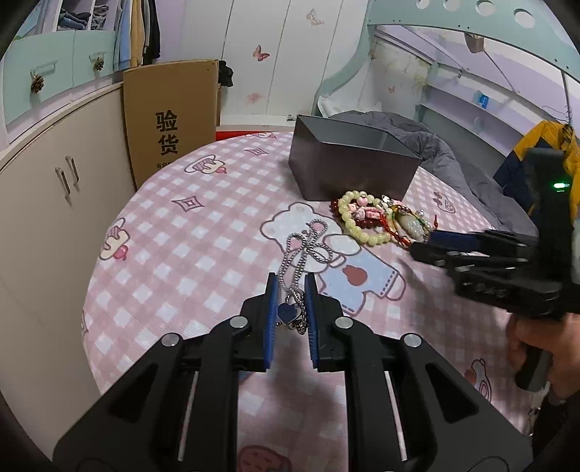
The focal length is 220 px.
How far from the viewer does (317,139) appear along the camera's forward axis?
0.653ft

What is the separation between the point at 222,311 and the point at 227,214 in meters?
0.097

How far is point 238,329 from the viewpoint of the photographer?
0.231 feet

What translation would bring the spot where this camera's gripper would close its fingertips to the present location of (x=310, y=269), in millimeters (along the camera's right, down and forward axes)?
(15, 0, 39)

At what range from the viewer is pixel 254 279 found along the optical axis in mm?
155

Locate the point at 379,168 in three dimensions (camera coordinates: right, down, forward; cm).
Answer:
(9.6, -6.1, 22.7)

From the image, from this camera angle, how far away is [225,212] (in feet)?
0.664

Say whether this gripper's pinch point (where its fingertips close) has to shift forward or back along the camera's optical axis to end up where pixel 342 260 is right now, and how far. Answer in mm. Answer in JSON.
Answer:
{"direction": "forward", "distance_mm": 53}

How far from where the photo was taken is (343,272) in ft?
0.567

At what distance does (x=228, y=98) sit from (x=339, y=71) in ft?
2.986

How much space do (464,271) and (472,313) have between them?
9.7 cm

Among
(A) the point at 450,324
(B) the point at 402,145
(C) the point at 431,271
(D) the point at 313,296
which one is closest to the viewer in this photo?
(D) the point at 313,296

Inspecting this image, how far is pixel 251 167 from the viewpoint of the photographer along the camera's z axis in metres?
0.273

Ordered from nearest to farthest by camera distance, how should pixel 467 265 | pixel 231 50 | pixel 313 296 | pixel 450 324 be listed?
pixel 313 296 < pixel 467 265 < pixel 450 324 < pixel 231 50

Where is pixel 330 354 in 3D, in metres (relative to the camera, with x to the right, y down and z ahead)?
(0.012, 0.042, 0.063)

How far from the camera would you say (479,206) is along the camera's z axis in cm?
65.8

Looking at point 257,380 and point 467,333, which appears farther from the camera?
point 467,333

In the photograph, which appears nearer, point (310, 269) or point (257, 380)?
point (257, 380)

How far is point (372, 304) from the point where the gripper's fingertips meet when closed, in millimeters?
70

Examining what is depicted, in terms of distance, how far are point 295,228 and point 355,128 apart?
18.2 cm

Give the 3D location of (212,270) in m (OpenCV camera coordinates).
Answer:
(-0.057, 0.034, 0.153)

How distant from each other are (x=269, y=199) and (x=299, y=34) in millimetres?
1687

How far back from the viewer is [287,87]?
150.4 centimetres

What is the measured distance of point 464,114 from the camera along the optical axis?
1.352 meters

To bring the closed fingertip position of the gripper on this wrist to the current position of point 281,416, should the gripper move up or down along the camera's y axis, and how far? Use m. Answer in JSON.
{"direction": "down", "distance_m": 0.068}

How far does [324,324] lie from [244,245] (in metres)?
0.114

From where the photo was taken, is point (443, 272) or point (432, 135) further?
point (432, 135)
